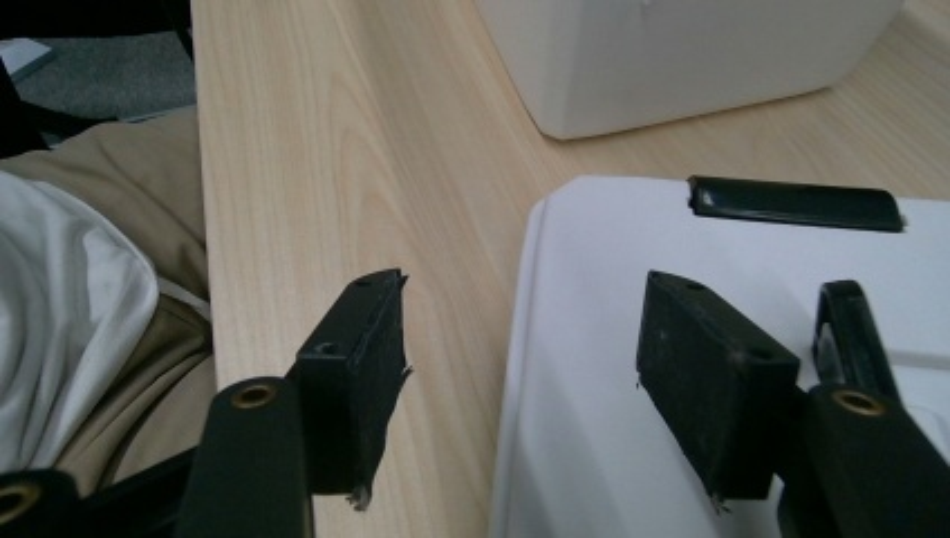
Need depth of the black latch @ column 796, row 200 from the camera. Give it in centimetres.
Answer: 17.0 centimetres
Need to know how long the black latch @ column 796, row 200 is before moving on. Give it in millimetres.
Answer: 70 millimetres
